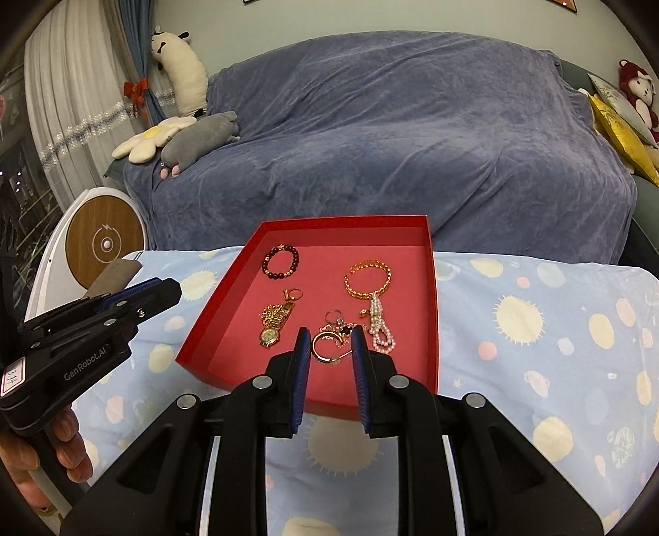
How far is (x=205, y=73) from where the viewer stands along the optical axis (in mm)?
1198

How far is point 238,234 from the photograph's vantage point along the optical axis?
36.25 inches

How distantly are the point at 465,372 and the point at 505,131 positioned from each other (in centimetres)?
89.5

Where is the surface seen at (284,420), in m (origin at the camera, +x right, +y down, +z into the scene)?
(-0.013, 0.044, 0.063)

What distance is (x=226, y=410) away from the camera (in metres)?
0.06

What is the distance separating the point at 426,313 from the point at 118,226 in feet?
4.11

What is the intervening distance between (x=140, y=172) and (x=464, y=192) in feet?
4.45

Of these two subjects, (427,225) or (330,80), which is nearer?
(427,225)

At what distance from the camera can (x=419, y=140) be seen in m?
0.67

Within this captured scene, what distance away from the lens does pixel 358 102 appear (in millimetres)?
881

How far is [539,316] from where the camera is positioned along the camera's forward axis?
0.21 meters

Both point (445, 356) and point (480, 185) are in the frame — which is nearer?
point (445, 356)

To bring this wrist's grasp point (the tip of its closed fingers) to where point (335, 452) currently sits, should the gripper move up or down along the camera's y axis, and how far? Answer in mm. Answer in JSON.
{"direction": "down", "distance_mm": 117}

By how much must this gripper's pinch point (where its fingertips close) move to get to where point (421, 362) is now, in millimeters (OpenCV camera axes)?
(85, 52, 86)

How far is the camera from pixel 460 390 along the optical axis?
18.7cm

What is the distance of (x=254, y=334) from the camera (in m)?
0.28

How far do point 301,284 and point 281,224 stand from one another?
0.10 m

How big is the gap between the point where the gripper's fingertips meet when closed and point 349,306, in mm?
158

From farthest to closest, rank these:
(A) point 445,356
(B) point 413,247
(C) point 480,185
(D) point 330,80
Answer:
1. (D) point 330,80
2. (C) point 480,185
3. (B) point 413,247
4. (A) point 445,356

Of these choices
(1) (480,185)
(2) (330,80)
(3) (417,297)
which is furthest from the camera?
(2) (330,80)

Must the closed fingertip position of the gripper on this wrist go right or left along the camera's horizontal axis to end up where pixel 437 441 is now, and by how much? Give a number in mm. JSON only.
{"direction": "right", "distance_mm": 26}

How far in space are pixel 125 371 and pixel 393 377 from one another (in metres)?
0.38

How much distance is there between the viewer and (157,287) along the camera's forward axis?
134 millimetres

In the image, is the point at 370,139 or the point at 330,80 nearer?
the point at 370,139

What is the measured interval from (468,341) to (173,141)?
1.28 meters

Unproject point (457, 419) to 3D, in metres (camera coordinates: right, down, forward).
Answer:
(0.039, 0.046, 0.060)

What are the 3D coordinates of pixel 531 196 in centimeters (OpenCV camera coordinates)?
(58.6, -20.7, 54.5)
